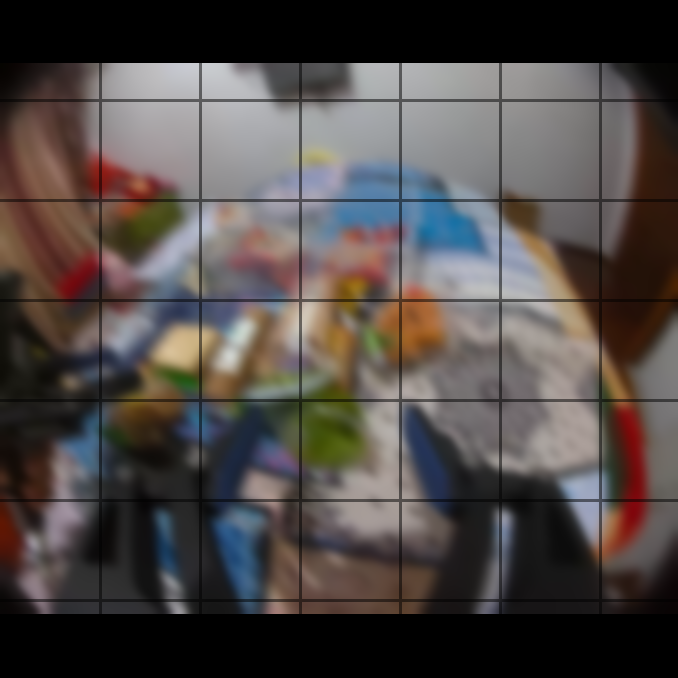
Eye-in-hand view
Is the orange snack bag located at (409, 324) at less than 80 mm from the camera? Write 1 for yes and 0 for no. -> 0
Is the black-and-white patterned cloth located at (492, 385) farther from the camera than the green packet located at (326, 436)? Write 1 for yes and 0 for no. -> 1
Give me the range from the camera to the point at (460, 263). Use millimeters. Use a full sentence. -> Relative to the camera, the point at (460, 263) sits at a depth of 286 mm.
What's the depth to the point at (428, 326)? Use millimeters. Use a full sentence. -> From the viewpoint of this photo, the point at (428, 326) is 183 mm away.
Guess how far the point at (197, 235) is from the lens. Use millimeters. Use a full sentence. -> The point at (197, 235) appears at a camera distance of 829 mm.
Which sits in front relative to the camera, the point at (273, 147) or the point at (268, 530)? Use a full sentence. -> Weighing the point at (273, 147) against the point at (268, 530) for camera distance, the nearer is the point at (268, 530).
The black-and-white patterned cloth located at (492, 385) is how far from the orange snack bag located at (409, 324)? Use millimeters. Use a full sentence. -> A string stretched from the orange snack bag located at (409, 324) to the black-and-white patterned cloth located at (492, 385) would measure 80 mm.
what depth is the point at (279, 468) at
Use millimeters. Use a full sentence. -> The distance from the camera to the point at (279, 468) is 164 mm.
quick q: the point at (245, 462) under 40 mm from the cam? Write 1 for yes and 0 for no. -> 0
